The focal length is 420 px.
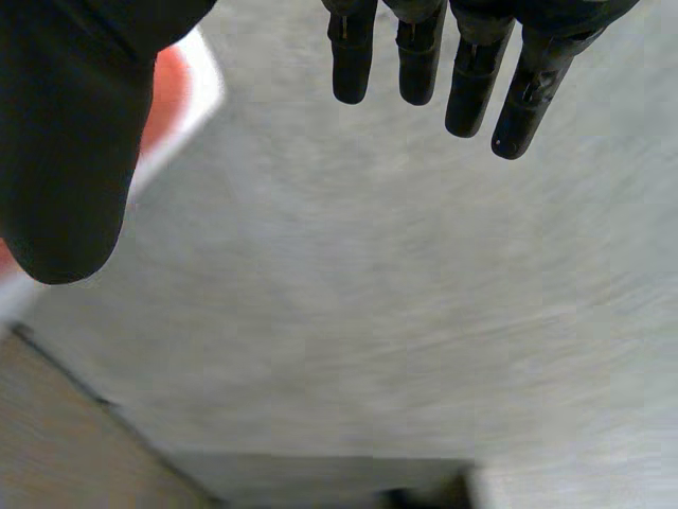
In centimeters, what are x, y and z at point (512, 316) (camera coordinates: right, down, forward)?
(30.9, 11.4, 72.8)

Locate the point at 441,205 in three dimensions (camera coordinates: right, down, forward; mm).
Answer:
(156, -67, 614)

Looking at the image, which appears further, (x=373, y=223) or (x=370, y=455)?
(x=370, y=455)

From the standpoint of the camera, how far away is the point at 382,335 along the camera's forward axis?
779 millimetres

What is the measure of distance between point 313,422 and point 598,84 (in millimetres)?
839

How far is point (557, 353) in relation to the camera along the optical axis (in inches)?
30.35

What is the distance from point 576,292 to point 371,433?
55.3 centimetres

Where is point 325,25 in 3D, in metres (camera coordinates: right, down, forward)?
(-0.011, -0.266, 0.491)

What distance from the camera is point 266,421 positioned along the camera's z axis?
0.970 meters

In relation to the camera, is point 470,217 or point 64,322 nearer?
point 470,217

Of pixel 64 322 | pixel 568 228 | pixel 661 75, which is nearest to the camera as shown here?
pixel 661 75

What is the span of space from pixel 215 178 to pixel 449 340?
0.500m

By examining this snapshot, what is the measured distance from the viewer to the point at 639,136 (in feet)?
1.723

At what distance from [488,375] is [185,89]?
72.9cm

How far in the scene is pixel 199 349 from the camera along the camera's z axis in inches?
32.88

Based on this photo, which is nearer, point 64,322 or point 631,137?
point 631,137

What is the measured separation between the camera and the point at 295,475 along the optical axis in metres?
1.111

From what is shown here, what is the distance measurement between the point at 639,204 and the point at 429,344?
0.401 metres

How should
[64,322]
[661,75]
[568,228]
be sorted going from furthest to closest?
[64,322] > [568,228] > [661,75]

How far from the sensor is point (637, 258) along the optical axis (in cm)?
63.0

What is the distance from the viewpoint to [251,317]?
774mm

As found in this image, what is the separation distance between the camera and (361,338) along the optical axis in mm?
787

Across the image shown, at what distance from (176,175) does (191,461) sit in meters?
0.851
